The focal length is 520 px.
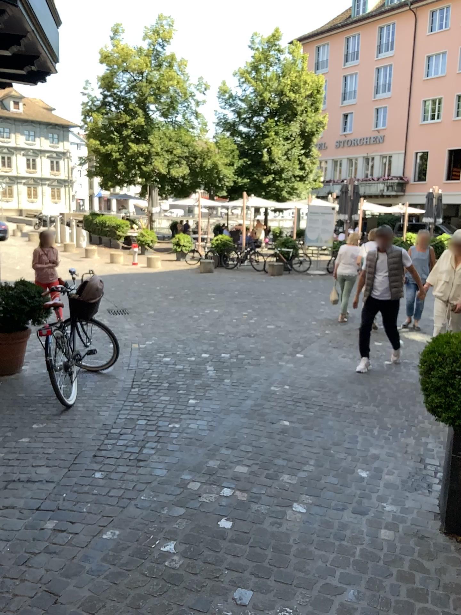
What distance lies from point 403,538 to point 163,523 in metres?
1.30

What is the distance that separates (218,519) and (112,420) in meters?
1.71

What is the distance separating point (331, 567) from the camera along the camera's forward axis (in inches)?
99.2

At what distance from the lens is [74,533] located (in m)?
2.74

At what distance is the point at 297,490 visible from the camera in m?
3.25

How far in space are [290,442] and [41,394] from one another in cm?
247

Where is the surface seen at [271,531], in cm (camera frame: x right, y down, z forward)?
(22, 122, 281)

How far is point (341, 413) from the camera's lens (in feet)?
15.2

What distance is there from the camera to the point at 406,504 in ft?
10.2

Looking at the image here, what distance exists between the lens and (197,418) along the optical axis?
14.6 feet

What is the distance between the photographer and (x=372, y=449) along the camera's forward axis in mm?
3900

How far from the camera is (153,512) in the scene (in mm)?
2975

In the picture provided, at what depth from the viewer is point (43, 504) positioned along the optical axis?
9.89 ft

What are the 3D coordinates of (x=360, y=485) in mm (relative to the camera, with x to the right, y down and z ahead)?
(832, 1160, 3338)

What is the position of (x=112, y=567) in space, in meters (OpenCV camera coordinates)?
(-0.57, 1.26, 2.48)
